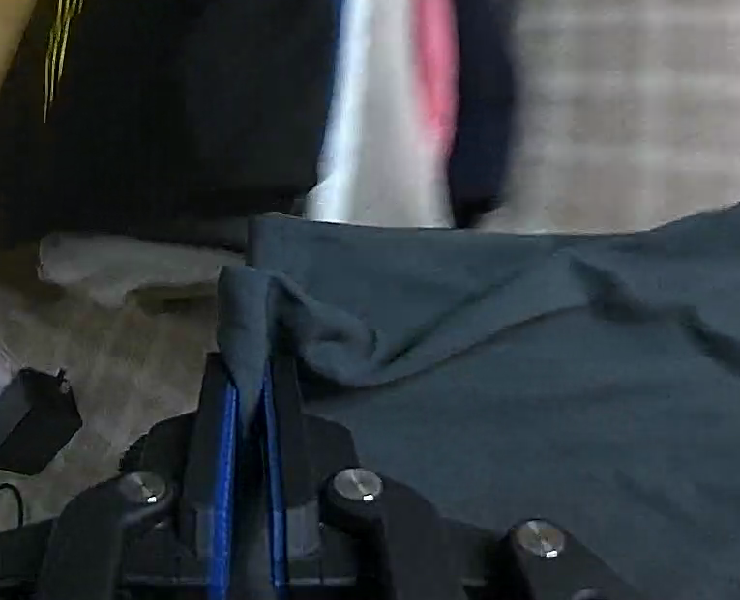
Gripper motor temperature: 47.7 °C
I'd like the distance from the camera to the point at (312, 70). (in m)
0.178 m
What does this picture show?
A black gripper with blue-lined fingers pinches a piece of dark grey-blue fabric, with more cloth-like items and a small black box-shaped object in the surroundings.
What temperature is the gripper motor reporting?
The gripper motor is reporting 47.7 °C.
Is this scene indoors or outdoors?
Indoors
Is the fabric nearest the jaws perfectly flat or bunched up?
It is bunched up and folded.
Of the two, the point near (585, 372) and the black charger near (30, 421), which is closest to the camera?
the point near (585, 372)
